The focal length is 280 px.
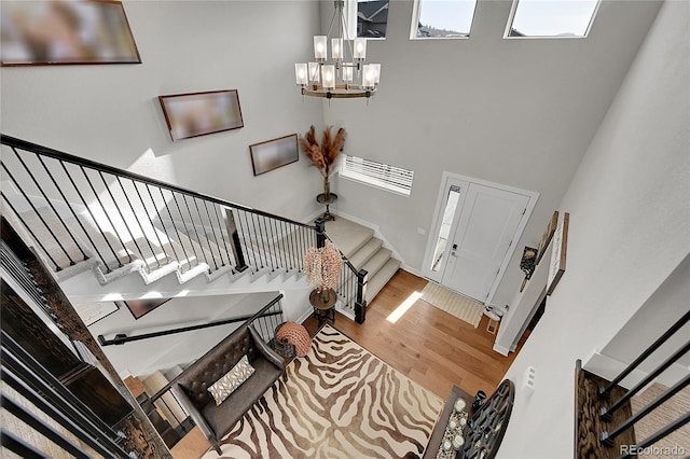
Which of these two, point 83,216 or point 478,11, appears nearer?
point 83,216

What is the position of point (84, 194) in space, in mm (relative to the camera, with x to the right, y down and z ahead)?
(-2742, -369, 2938)

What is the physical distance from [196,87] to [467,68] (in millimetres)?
3480

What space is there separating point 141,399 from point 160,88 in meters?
3.72

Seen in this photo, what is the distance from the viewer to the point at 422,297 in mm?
5188

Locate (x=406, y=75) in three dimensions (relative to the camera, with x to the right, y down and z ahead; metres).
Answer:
(0.93, -2.30, 4.18)

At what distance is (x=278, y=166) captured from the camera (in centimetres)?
486

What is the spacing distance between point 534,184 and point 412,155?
1801mm

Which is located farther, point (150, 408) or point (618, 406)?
point (150, 408)

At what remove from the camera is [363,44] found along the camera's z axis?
2566mm

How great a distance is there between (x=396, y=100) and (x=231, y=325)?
454 centimetres

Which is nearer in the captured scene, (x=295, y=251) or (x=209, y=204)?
(x=209, y=204)

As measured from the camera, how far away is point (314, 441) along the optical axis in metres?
3.27

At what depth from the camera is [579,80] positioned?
10.1 feet

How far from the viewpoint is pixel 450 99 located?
397 centimetres

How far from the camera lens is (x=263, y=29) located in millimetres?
3855

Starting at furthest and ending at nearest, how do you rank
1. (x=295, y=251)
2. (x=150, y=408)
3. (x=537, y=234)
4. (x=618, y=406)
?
(x=295, y=251) > (x=537, y=234) > (x=150, y=408) > (x=618, y=406)

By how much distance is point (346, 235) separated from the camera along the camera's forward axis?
5.68 metres

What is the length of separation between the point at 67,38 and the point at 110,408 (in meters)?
3.16

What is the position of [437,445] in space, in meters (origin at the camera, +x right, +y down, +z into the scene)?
(0.93, 2.18, 2.81)

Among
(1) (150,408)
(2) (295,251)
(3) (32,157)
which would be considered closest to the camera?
(3) (32,157)

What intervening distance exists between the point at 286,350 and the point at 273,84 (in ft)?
13.0

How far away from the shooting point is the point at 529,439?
1.57 metres
